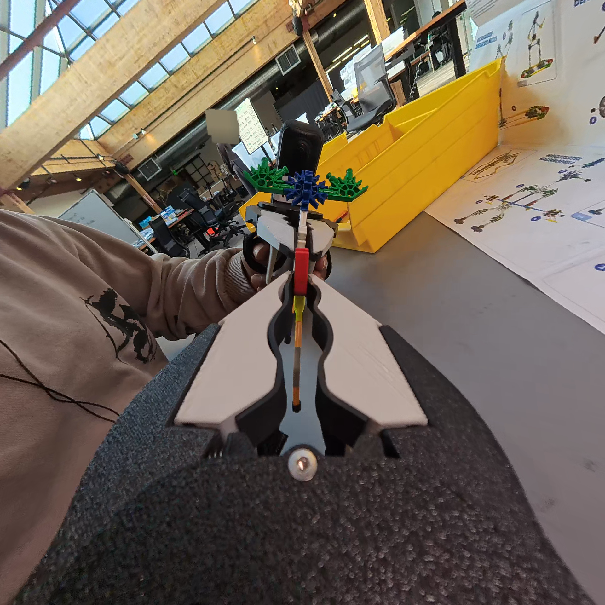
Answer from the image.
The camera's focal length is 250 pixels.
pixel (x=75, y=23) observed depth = 462 centimetres
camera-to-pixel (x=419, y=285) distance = 25 centimetres
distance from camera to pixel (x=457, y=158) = 35 centimetres
